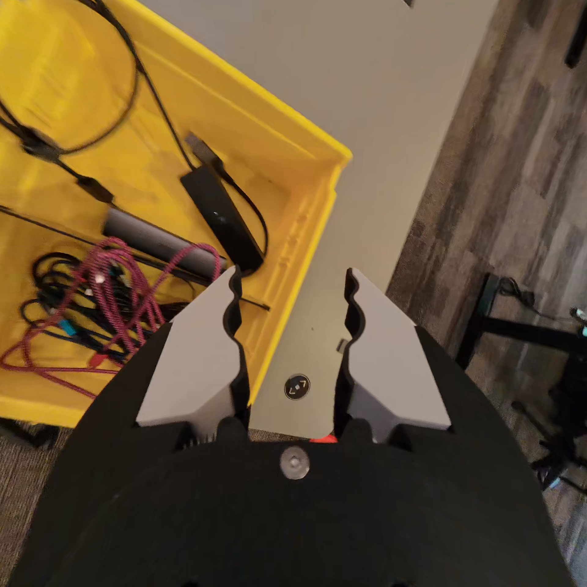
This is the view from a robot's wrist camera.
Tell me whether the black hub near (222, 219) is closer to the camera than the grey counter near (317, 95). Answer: Yes
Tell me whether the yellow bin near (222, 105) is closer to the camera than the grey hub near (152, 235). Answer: Yes
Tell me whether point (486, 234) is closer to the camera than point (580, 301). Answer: Yes
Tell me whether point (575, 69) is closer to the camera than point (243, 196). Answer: No
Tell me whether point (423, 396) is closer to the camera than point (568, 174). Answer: Yes
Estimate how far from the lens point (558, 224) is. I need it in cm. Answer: 151.5 centimetres
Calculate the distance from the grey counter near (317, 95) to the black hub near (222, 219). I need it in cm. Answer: 19.2 centimetres
